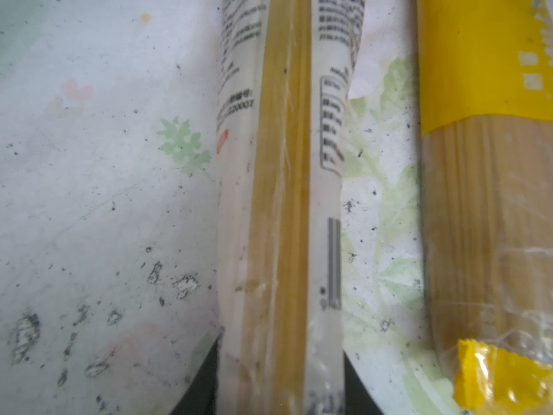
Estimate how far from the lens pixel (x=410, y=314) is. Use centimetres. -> 12.0 cm
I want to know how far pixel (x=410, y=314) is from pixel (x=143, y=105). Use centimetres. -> 17.7 cm
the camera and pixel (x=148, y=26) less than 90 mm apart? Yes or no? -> no
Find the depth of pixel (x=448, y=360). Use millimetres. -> 106 mm
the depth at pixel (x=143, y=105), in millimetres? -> 130 mm
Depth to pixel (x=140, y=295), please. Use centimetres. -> 11.2 cm
